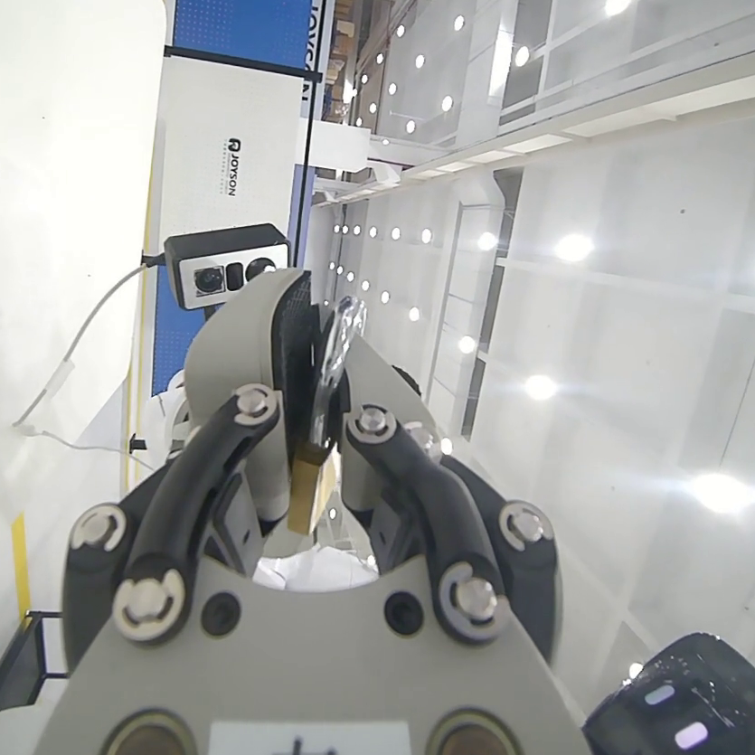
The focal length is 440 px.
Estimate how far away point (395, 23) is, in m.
6.33
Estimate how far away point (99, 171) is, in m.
0.47
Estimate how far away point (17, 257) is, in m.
0.33
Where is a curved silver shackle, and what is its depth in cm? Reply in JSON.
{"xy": [346, 323], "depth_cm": 11.7}
